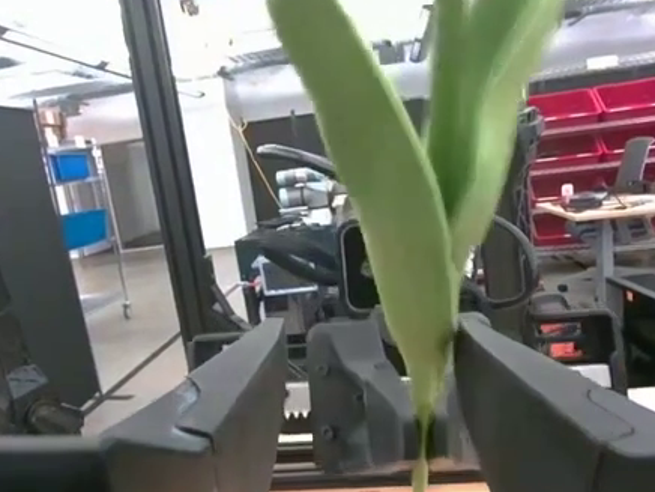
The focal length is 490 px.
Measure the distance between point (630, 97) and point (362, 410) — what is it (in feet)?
14.269

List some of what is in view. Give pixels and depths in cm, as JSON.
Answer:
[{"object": "broad leaves", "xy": [370, 206], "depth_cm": 8.3}]

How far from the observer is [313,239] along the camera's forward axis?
2.481 metres

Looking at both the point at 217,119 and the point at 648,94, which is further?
the point at 217,119

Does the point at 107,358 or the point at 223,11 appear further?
the point at 223,11

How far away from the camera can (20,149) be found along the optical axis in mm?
2523

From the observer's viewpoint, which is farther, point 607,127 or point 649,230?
point 607,127

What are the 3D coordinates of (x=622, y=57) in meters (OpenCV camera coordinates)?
(2.410, -1.534, 3.961)

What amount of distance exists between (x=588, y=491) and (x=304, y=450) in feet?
1.996

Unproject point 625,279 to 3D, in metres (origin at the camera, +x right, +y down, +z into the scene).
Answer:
(1.364, 0.152, 2.208)

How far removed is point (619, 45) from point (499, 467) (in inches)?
191.01

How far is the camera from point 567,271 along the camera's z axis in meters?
3.722

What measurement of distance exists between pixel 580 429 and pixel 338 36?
0.198 ft

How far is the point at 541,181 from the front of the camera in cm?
367.4

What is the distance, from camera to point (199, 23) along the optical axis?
4.329m

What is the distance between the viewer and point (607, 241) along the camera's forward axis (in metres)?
2.851

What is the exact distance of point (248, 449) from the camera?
0.244 ft

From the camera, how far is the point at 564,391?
7.1 centimetres
